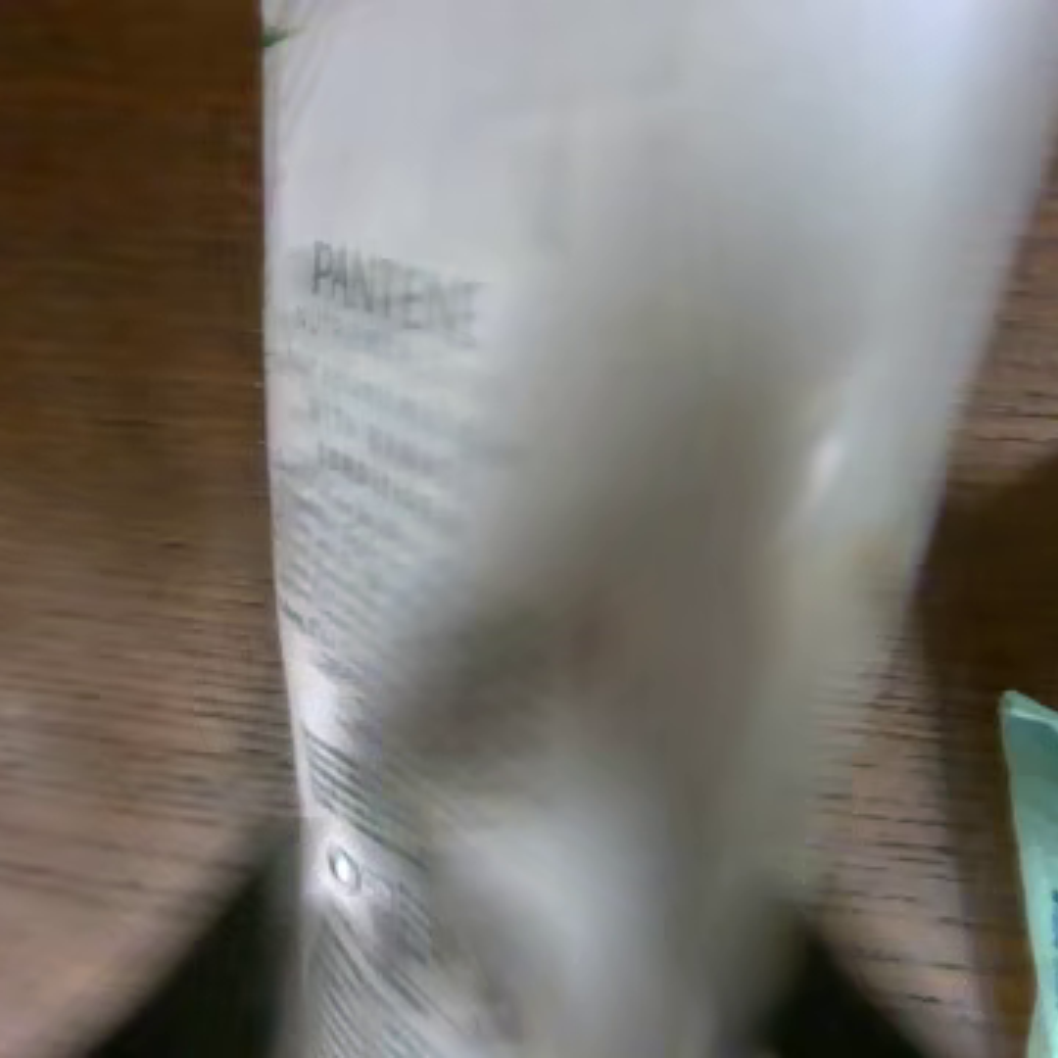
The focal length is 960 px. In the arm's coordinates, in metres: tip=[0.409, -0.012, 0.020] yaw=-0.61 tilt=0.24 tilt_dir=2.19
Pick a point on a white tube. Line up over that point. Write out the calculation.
White tube: at (648, 216)
Spot straight below the gripper: (522, 717)
Offset right in the image ≈ 0.012 m
Offset up in the image ≈ 0.062 m
Image right, in the arm's axes = (cos(yaw), sin(yaw)) = (cos(-0.61), sin(-0.61)) = (0.820, -0.573)
Image up, in the arm's axes = (-sin(yaw), cos(yaw)) = (0.573, 0.820)
Move = offset right · image right + offset up · image up = 0.012 · (0.820, -0.573) + 0.062 · (0.573, 0.820) = (0.045, 0.044) m
Target = tip + move = (0.409, -0.012) + (0.045, 0.044) = (0.454, 0.032) m
Length of the move = √(0.045² + 0.044²) = 0.063 m
Lined up before moving (within 0.02 m)? 0.063 ≥ 0.02, so no
